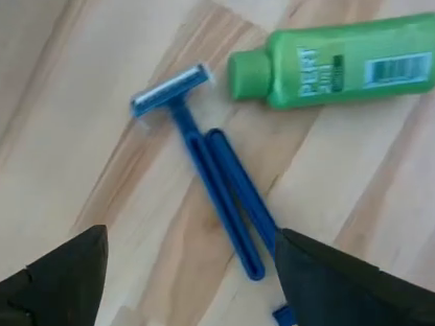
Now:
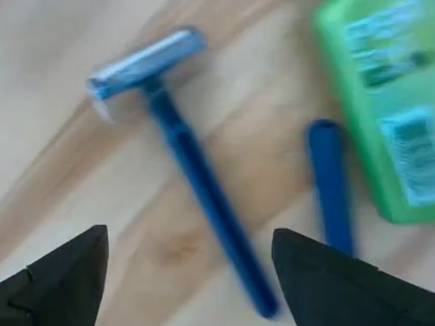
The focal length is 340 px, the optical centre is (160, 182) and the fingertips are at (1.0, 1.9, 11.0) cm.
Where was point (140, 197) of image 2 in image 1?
[181, 185]
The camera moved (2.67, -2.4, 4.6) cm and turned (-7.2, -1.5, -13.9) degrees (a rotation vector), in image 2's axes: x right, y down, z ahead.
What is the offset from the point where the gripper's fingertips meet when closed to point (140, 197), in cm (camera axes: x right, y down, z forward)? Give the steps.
In image 1: (181, 185)
Lens distortion: small
With the camera's turn undone = (181, 185) rotated by (7.2, 1.5, 13.9) degrees = (194, 149)
Disparity in x = 194 - 140 = 54 px
Pixels from centre = 194 - 160 = 34 px
Depth = (focal length · move right - pixels from centre · move ahead) / disparity = (340 · 2.67 - 34 · 4.6) / 54 = (907.8 - 156.4) / 54 = 751.4 / 54 = 13.9 cm
Right of the camera = (x - centre x) · depth / focal length = (140 - 160) · 13.9 / 340 = -0.8 cm
Down from the camera = (y - centre y) · depth / focal length = (197 - 182) · 13.9 / 340 = 0.6 cm
From the fingertips = (right, down, depth) - fingertips = (-0.8, 0.6, 13.9) - (1.0, 1.9, 11.0) = (-1.8, -1.3, 2.9) cm
Between the fingers? no
